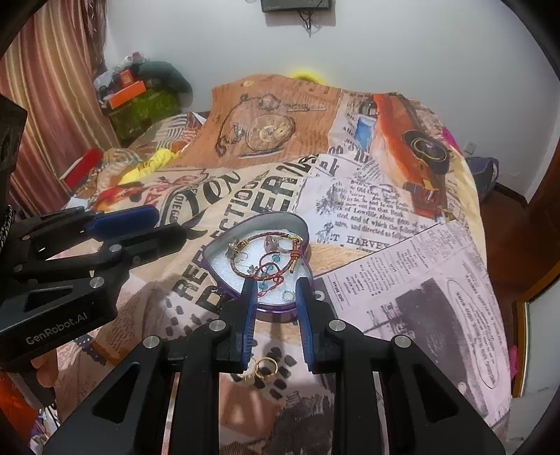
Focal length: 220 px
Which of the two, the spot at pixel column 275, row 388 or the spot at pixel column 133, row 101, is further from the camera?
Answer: the spot at pixel column 133, row 101
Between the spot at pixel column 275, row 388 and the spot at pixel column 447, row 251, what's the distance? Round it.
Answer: Around 22 centimeters, point to point.
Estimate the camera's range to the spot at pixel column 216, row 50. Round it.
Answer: The spot at pixel column 216, row 50 sits about 103 centimeters away.
